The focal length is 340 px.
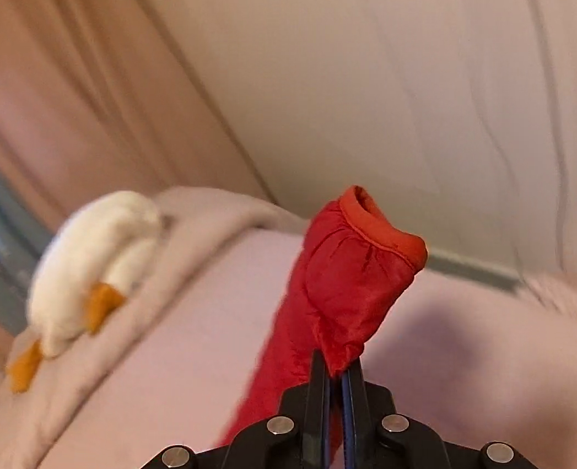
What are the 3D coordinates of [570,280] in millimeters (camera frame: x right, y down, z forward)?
(644, 89, 578)

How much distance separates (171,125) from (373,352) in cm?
131.4

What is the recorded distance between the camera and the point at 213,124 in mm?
1441

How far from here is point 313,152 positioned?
1.100 metres

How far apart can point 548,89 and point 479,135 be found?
0.617 ft

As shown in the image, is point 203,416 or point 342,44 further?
point 342,44

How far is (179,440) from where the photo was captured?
39.4 centimetres

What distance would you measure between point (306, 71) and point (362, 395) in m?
0.890

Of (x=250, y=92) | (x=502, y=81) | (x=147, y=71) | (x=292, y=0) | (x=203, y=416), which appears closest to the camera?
(x=203, y=416)

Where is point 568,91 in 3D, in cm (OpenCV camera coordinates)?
(42.9, -24.9, 36.9)

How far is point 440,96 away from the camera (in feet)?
1.924

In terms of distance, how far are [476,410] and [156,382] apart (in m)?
0.505

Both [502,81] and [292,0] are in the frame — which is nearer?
[502,81]

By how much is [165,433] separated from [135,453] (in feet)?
0.261

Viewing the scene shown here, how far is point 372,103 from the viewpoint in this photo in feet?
2.458

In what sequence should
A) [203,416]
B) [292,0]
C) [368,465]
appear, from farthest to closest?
[292,0] → [203,416] → [368,465]

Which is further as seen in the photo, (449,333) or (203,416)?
(203,416)

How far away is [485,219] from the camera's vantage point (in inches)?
27.78

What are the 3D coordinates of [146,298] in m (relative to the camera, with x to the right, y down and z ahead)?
(-0.320, 0.135, 0.703)

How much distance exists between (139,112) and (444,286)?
1.345m

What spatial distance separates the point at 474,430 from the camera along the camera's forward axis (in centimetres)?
21.9

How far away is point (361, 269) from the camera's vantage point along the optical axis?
0.116m

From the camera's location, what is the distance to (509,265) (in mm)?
729
